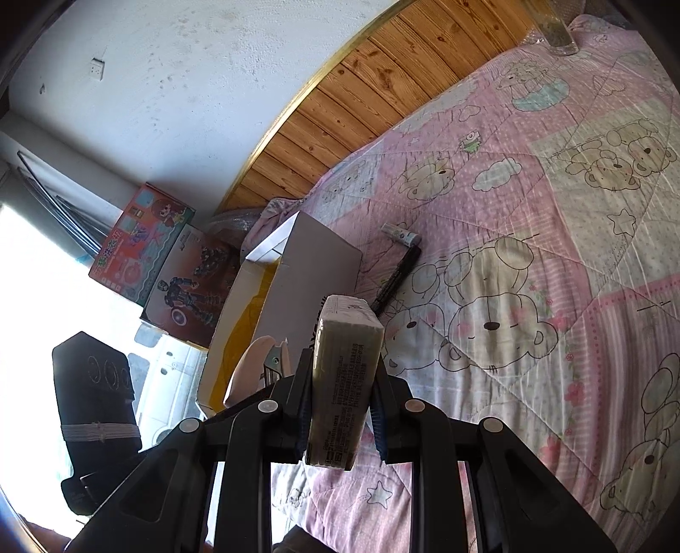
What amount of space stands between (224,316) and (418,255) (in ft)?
1.183

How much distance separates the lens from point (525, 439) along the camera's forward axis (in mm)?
125

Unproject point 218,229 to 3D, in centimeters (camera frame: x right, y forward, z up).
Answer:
(-48.7, 94.9, 23.6)

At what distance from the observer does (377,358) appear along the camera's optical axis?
93mm

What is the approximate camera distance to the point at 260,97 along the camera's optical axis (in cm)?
53.6

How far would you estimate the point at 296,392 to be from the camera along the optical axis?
0.290ft

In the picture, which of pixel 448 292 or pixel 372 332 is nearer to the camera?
pixel 372 332

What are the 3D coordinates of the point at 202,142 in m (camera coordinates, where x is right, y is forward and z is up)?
(-0.449, 0.674, 0.479)

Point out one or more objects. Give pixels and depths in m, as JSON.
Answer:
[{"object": "gold tissue pack", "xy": [344, 366], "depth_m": 0.094}]

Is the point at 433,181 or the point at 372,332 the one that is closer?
the point at 372,332

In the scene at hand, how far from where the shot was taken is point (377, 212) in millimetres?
425

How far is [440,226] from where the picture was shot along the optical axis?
29.6cm

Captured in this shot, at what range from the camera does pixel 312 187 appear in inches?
31.60

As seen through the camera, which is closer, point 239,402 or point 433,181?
point 239,402

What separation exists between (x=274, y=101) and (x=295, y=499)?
82.8cm

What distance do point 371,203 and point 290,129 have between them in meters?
0.383

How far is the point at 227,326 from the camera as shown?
0.457 meters

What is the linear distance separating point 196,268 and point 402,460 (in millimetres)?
1042
